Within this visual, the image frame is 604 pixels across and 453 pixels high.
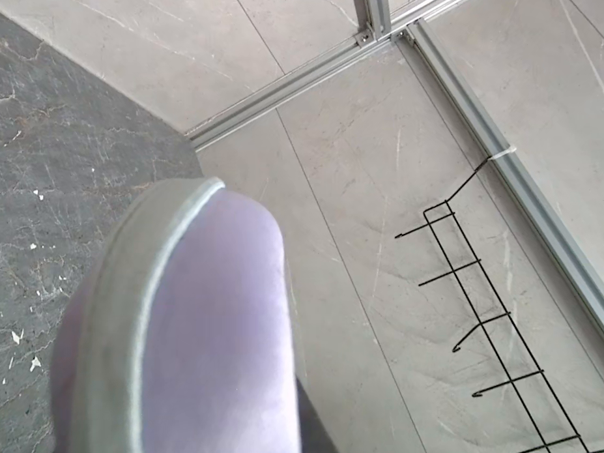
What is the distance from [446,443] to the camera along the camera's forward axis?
0.77 meters

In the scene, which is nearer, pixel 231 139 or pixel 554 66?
pixel 554 66

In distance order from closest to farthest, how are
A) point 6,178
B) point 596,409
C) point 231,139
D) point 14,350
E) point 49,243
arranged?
point 14,350
point 6,178
point 49,243
point 596,409
point 231,139

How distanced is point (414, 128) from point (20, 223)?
68.2 cm

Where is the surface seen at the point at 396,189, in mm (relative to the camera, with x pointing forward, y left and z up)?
(833, -154, 68)

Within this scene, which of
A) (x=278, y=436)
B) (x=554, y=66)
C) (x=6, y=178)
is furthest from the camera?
(x=554, y=66)

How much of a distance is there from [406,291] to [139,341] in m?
0.77

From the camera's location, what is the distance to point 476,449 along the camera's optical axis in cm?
76.5

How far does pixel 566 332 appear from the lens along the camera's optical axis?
29.83 inches

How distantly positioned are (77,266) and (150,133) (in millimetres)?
340

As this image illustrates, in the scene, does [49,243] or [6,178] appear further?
[49,243]

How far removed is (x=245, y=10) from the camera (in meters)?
0.63

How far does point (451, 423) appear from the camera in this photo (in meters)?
0.78

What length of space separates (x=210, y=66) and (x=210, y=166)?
24.4 centimetres

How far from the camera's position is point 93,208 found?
45.1 cm

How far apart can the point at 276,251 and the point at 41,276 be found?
337 millimetres

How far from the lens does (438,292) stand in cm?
80.1

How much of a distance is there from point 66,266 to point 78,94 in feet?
0.77

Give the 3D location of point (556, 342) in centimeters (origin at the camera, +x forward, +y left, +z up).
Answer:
(76.0, -34.0, -14.1)

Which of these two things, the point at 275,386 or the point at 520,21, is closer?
the point at 275,386

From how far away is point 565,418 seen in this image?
2.453 ft

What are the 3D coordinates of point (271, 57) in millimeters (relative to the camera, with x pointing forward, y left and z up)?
(782, 57, 292)

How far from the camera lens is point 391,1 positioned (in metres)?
0.80
